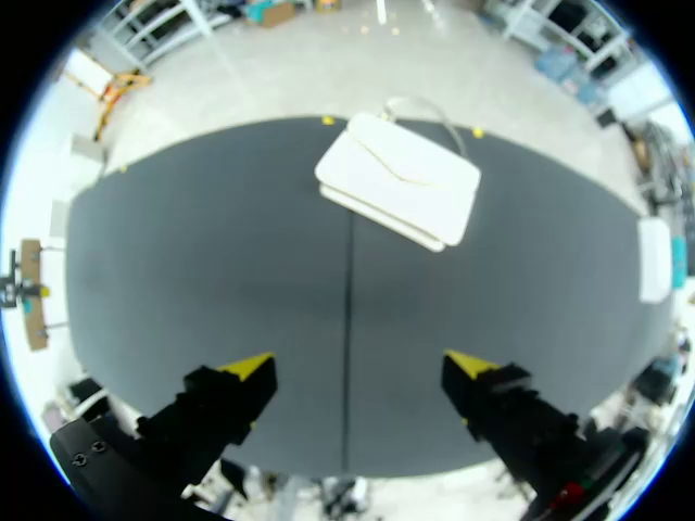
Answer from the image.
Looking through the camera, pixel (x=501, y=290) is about 329 mm away.
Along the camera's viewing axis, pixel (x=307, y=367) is 326 mm out.
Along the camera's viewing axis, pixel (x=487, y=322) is 328 mm out.
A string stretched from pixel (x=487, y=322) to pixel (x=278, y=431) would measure 409 mm.
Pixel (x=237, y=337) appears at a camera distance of 326 mm.
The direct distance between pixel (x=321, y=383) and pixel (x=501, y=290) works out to 325 mm.
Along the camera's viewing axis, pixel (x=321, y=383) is 326 mm out.
